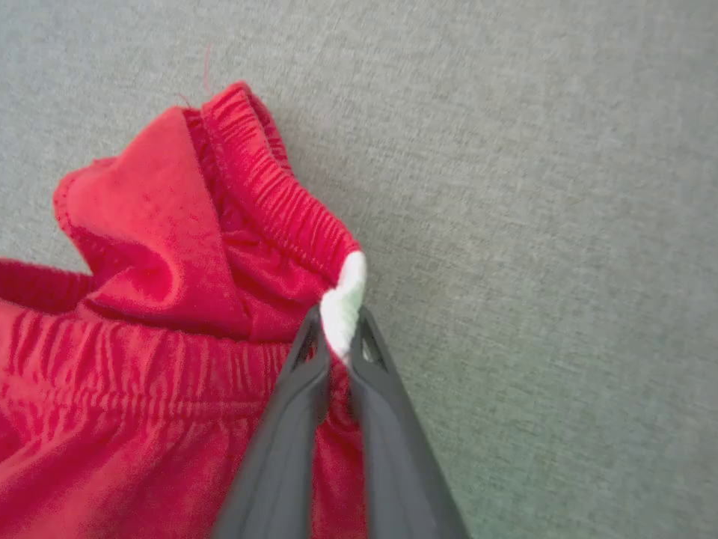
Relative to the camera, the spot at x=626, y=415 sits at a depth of 11cm.
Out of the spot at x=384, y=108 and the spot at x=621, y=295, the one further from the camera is the spot at x=384, y=108.
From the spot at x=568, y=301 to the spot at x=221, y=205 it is 12cm.
